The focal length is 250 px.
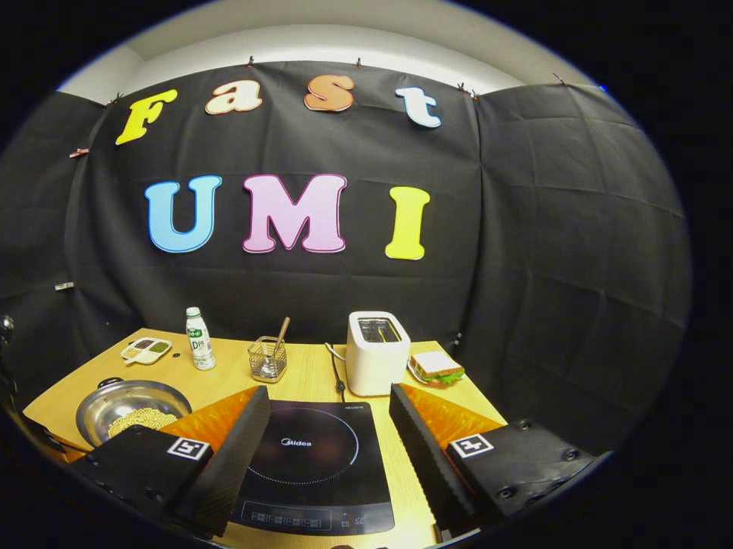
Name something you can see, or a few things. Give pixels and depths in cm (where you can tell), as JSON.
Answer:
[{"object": "plate", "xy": [415, 375], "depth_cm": 58.8}, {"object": "cooktop", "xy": [312, 457], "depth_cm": 26.8}, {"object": "pot", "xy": [125, 405]}]

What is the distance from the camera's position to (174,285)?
2.415 ft

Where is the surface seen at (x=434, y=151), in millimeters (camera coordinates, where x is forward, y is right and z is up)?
(936, 320, 613)

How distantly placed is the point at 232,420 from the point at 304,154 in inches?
37.05

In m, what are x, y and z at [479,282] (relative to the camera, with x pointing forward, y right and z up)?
(1.041, 0.518, -0.038)

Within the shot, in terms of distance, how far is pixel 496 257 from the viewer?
3.182 ft

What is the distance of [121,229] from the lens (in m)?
0.560

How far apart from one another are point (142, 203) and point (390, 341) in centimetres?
103.6

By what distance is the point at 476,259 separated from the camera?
1.061 meters

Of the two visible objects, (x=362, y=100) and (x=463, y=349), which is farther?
(x=463, y=349)

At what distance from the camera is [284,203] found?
2.641 ft

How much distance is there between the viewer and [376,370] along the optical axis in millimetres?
489

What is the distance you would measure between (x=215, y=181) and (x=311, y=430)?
0.917 meters

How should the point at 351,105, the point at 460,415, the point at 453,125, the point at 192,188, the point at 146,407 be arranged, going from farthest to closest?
the point at 453,125, the point at 351,105, the point at 192,188, the point at 146,407, the point at 460,415

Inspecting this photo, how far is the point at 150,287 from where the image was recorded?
67.4cm

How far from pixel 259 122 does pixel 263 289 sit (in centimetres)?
75.7

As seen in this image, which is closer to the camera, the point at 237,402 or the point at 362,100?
the point at 237,402

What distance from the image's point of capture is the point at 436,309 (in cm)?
104.3
